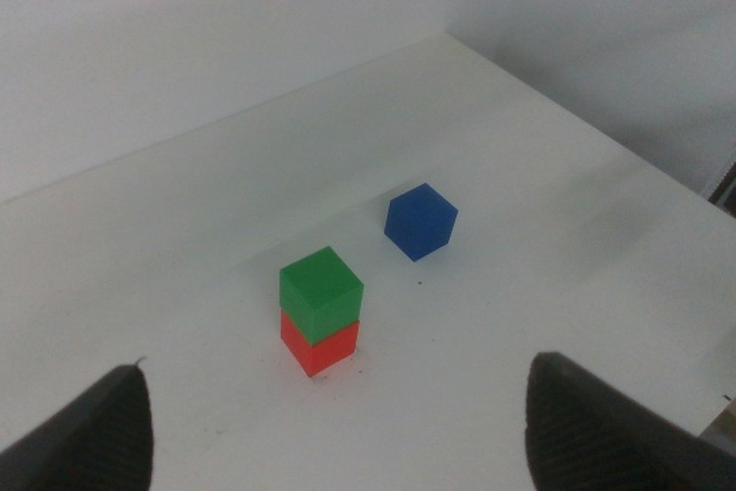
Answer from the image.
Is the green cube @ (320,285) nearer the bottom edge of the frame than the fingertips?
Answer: no
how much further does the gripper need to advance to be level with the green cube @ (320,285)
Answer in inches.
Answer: 13.5 inches
